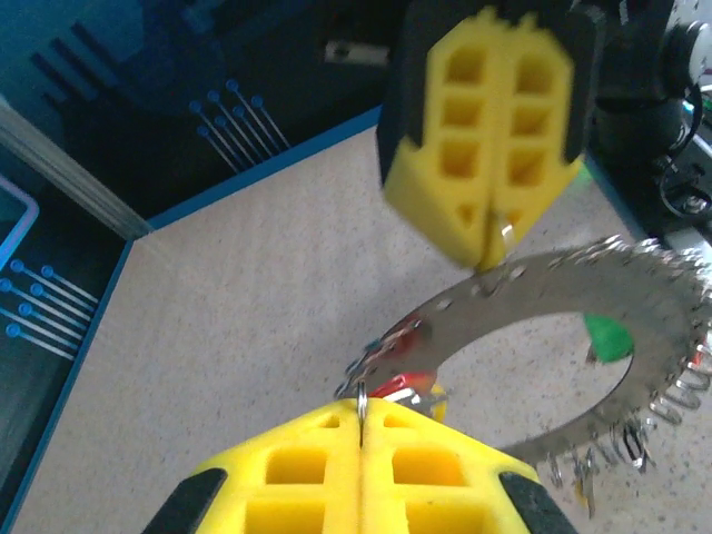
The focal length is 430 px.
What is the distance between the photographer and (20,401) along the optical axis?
1.905ft

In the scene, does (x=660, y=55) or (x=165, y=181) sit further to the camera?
(x=165, y=181)

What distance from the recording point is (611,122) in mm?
359

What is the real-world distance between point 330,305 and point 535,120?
366 mm

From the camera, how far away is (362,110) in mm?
697

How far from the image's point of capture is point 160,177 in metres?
0.778

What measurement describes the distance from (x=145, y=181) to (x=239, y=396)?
0.514 m

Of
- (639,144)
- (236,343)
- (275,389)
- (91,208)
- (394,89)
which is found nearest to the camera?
(394,89)

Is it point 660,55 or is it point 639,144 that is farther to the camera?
point 639,144

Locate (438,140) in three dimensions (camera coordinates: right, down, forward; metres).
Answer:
(0.021, -0.032, 0.111)

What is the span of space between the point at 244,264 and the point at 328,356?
22.3 centimetres

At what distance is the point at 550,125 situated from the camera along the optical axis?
0.113m

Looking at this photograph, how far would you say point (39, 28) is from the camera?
58.8 centimetres

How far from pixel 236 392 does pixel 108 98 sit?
51.4 centimetres

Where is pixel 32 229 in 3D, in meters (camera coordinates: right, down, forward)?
(-0.509, -0.058, 0.675)

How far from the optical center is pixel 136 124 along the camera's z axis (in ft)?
2.293

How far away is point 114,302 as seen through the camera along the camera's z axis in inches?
27.44
